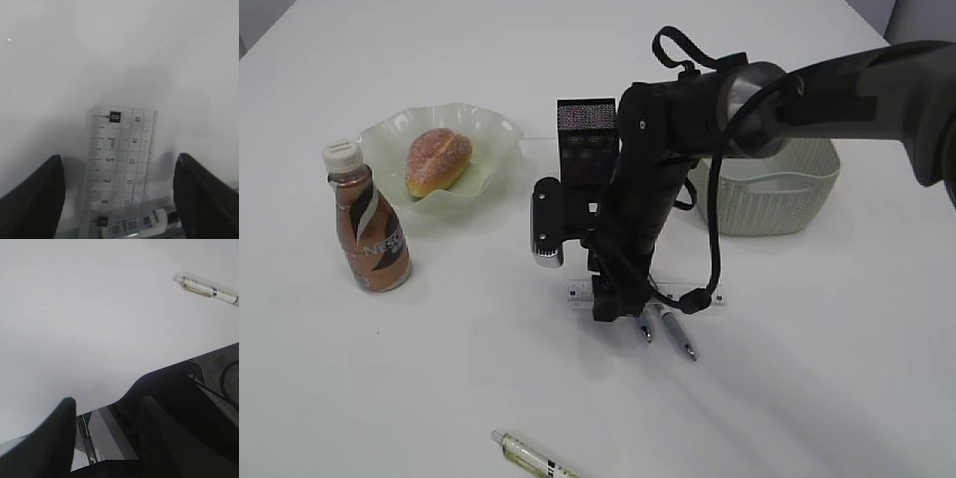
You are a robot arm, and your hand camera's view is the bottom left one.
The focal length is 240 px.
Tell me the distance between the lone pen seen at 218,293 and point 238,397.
Approximately 1119 mm.
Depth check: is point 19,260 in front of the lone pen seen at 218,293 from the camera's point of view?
Yes.
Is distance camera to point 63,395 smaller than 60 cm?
Yes.
